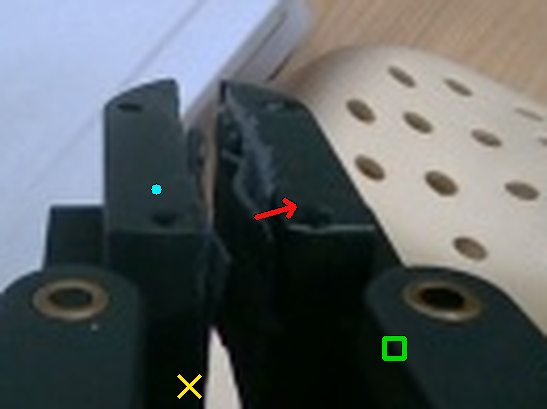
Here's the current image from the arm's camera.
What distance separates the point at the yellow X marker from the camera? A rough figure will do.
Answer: 8 cm.
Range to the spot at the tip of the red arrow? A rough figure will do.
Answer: 8 cm.
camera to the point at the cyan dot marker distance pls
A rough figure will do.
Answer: 8 cm.
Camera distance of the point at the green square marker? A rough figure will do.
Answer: 7 cm.
